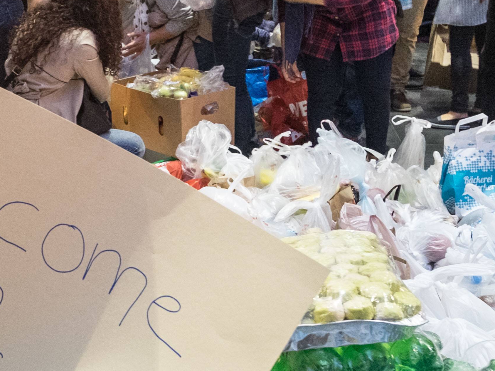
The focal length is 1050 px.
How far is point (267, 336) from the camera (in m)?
1.728
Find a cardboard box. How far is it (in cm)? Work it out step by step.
Location: (169, 114)
Endpoints: (112, 114), (235, 115)
Size in pixels = sqrt((235 - 112)^2 + (115 - 114)^2) = 123 px
Actual size: about 58.2 cm
Distance = focal length * actual size / size in pixels = 1050 * 58.2 / 123 = 496.8 cm
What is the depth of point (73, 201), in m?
1.817
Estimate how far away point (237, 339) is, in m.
1.737
